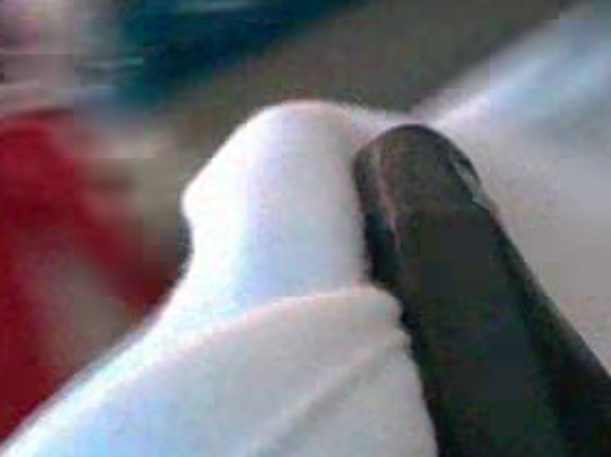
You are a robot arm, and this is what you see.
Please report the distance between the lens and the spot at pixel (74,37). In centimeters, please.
101.6 cm.
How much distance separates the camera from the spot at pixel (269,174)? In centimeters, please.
8.5 cm.
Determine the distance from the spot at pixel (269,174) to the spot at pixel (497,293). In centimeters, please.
2.6 cm.
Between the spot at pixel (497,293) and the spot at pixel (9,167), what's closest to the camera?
The spot at pixel (497,293).
